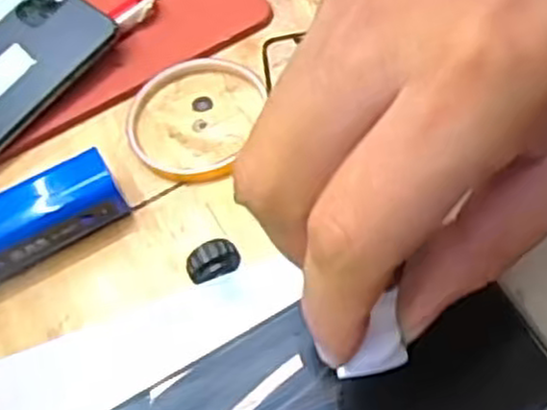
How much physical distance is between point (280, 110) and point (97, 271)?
265 millimetres

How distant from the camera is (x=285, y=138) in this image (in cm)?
16.4

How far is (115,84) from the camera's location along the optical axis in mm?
463

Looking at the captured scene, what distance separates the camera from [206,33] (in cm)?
47.5

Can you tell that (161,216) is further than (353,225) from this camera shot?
Yes

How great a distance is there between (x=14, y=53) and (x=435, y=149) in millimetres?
379

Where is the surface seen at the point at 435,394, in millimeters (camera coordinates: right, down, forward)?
(46, 54, 215)

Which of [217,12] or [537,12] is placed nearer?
[537,12]

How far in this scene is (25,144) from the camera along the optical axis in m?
0.449

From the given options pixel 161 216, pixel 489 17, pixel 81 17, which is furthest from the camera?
pixel 81 17

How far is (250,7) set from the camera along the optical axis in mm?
485

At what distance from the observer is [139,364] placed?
0.233 metres

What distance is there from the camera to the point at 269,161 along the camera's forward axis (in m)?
0.167

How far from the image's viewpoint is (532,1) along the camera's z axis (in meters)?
0.142

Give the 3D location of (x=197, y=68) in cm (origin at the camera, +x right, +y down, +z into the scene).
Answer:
(-4.6, -8.3, 46.6)

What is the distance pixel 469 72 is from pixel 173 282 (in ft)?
0.933

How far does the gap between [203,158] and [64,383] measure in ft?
0.714

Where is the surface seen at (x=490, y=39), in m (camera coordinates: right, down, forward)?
(0.040, -0.031, 0.136)

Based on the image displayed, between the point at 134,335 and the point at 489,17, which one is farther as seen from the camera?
the point at 134,335

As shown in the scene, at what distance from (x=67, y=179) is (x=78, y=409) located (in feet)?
0.645

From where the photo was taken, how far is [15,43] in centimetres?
46.7

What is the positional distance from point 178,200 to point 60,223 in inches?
2.44

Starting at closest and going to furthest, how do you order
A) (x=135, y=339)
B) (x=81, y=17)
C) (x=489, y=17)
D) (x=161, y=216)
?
(x=489, y=17) → (x=135, y=339) → (x=161, y=216) → (x=81, y=17)
